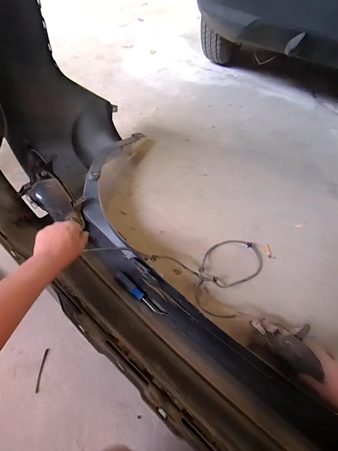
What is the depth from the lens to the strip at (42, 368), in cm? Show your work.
Edges: (47, 348), (35, 393)
Actual size across the line of sight ≈ 12.2 cm
Size in pixels = √((47 - 35)² + (393 - 348)²) = 47 px
Focal length ≈ 210 px
Distance from the camera = focal length × actual size / size in pixels = 210 × 12.2 / 47 = 54.5 cm
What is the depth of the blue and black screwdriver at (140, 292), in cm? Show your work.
Edges: (116, 273), (165, 315)
Actual size across the line of sight ≈ 18.7 cm
Size in pixels = √((165 - 116)² + (315 - 273)²) = 65 px
Distance from the camera = focal length × actual size / size in pixels = 210 × 18.7 / 65 = 60.4 cm
